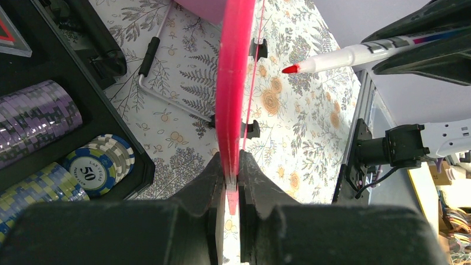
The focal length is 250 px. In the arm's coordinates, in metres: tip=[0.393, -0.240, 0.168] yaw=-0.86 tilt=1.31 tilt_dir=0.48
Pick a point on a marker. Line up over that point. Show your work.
Marker: at (347, 56)
Spot straight below the gripper: (139, 183)
Error right in the image ~ 0.013 m
Error up in the image ~ 0.039 m
Image right, in the arm's axes = (cos(yaw), sin(yaw)) = (cos(-0.86), sin(-0.86)) = (0.652, -0.758)
Image up, in the arm's axes = (-sin(yaw), cos(yaw)) = (0.758, 0.652)
Move = error right * image right + error up * image up = 0.013 * (0.652, -0.758) + 0.039 * (0.758, 0.652) = (0.038, 0.016) m
New position = tip + move = (0.393, -0.240) + (0.038, 0.016) = (0.431, -0.224) m
Distance to move = sqrt(0.038**2 + 0.016**2) = 0.041 m
Lined up before the move (within 0.02 m)? 0.041 >= 0.02, so no
